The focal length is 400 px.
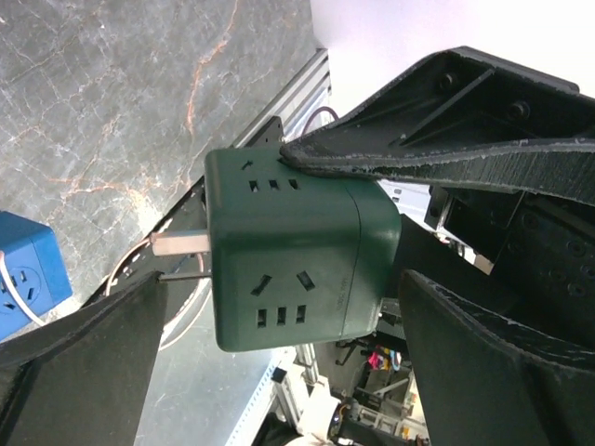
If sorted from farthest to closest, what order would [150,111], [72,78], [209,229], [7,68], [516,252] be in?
[150,111] > [72,78] > [7,68] > [516,252] > [209,229]

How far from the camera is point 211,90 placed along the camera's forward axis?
0.467 meters

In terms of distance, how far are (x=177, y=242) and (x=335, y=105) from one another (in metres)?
0.729

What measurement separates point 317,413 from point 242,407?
1.163 feet

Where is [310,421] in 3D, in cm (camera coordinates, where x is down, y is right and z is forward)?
(50.7, 3.3, 102.0)

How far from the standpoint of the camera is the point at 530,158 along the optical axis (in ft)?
0.388

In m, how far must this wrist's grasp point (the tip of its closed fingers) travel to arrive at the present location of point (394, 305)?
0.054

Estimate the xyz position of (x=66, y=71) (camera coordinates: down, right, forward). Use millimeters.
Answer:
(-118, -180, 305)

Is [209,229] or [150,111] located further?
[150,111]

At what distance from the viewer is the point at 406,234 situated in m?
0.199

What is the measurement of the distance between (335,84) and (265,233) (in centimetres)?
72.0

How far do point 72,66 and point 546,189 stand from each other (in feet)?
1.093

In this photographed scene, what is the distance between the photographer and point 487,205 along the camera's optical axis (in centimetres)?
17.3

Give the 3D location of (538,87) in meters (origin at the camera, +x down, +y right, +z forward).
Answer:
(-0.044, 0.079, 0.133)

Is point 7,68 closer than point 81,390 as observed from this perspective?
No

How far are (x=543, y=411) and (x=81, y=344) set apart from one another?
0.088 meters

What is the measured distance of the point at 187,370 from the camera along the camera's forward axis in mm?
547

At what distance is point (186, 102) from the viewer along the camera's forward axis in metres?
0.435

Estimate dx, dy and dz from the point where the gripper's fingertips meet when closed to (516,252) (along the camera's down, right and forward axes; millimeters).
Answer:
(-7, 97, 20)

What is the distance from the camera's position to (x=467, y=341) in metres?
0.092

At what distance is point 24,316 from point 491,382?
0.282 metres

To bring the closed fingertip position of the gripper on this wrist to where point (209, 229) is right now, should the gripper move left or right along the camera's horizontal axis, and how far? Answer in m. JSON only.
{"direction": "left", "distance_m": 0.019}

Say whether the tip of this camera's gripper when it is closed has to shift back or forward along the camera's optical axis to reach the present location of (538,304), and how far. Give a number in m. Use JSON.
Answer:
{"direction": "forward", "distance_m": 0.020}

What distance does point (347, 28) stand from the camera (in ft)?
2.254

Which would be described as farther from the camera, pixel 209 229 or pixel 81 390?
pixel 209 229

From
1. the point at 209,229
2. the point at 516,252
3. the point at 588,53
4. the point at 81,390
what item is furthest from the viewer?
the point at 588,53

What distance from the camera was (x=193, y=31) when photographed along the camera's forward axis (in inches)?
16.57
